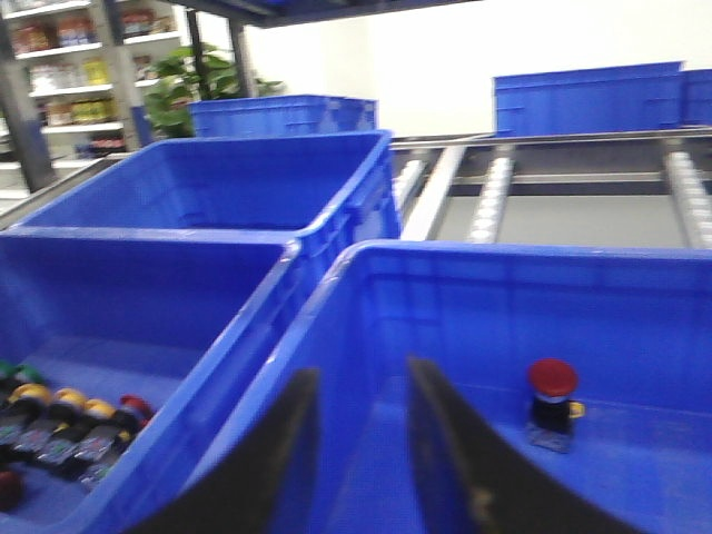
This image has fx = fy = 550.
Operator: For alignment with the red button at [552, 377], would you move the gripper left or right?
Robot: Right
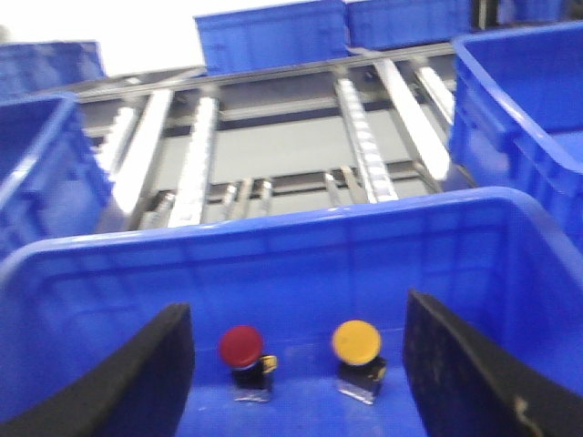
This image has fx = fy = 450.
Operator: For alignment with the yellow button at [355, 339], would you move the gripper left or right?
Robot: Right
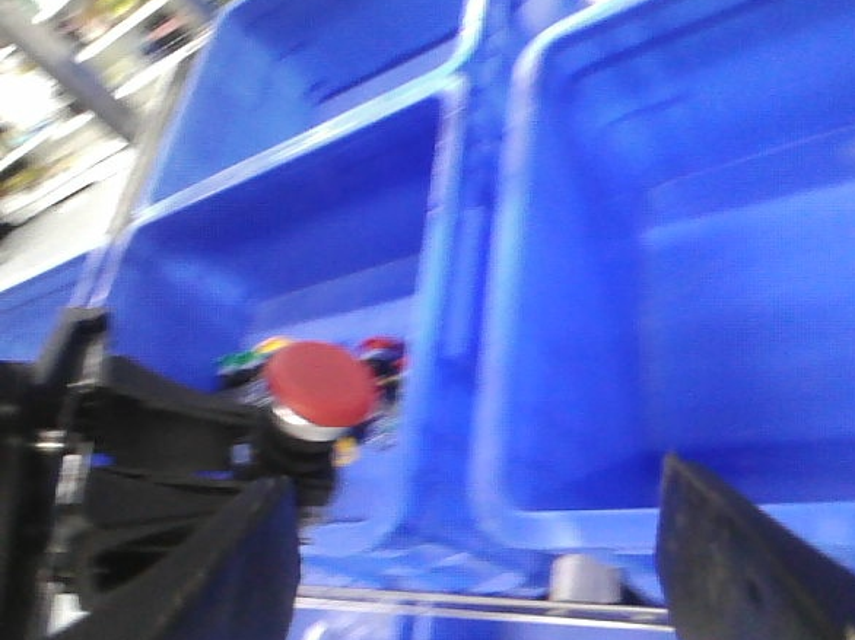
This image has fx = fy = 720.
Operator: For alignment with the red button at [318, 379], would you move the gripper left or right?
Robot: Left
